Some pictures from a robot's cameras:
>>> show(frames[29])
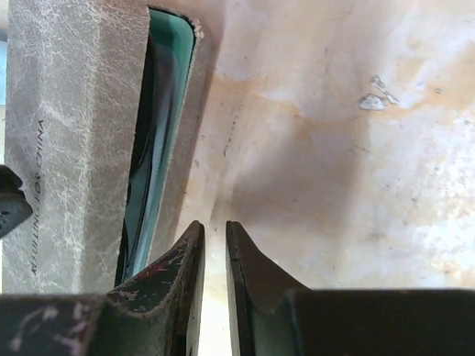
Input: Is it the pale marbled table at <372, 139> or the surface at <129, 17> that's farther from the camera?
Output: The pale marbled table at <372, 139>
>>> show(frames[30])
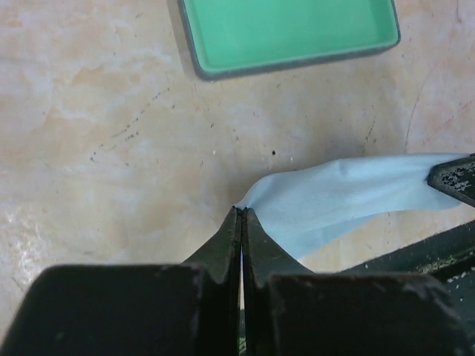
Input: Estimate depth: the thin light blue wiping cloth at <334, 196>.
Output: 16.3cm
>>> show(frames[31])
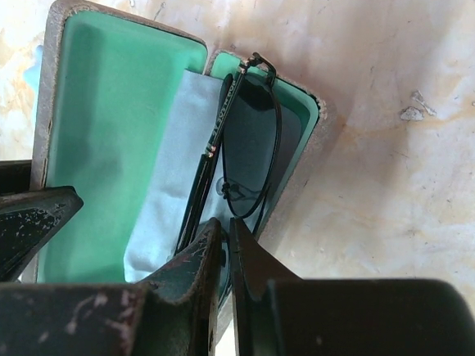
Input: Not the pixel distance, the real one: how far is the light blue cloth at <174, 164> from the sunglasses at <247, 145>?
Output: 4.4cm
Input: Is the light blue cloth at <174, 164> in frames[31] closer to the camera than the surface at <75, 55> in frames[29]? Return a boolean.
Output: False
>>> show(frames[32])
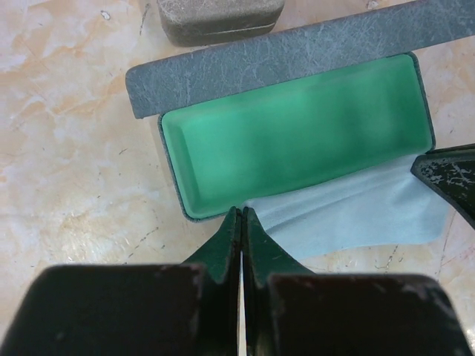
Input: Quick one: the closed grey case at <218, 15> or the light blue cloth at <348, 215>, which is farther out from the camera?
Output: The light blue cloth
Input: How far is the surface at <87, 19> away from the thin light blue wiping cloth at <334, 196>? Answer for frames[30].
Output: 18.6cm
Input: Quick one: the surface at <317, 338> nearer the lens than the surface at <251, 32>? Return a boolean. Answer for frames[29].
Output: True
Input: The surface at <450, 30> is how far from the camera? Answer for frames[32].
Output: 10.6cm
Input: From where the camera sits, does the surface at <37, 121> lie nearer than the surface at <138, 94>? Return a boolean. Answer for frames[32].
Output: False
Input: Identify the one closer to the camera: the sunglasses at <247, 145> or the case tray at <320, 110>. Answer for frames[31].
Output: The case tray
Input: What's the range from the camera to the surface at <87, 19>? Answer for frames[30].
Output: 18.0cm
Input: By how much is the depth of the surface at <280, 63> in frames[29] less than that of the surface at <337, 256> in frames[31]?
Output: 2.2cm
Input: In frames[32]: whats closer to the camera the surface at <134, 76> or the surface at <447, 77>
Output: The surface at <134, 76>
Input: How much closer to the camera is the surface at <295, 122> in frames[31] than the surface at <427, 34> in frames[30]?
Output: 11.9cm
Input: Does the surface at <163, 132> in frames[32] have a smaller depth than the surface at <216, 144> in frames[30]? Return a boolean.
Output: True
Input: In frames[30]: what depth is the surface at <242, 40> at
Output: 20.5cm
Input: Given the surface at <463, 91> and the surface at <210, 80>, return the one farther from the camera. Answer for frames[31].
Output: The surface at <210, 80>
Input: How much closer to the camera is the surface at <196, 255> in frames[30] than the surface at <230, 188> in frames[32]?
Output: 9.1cm
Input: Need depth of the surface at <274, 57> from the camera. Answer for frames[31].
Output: 15.3cm
